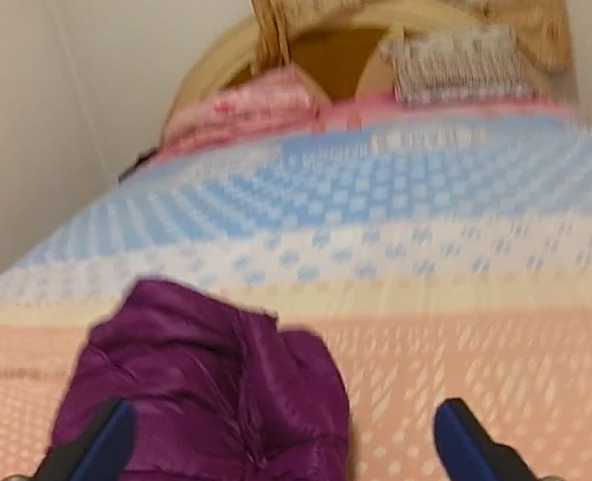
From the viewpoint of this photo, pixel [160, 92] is 194.5 centimetres away.
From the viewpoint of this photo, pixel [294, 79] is 167.6 centimetres away.
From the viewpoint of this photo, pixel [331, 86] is 173.9 centimetres away.
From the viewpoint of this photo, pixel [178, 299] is 30.9 centimetres away.
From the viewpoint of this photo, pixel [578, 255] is 41.5 centimetres away.
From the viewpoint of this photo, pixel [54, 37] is 180.8 centimetres away.
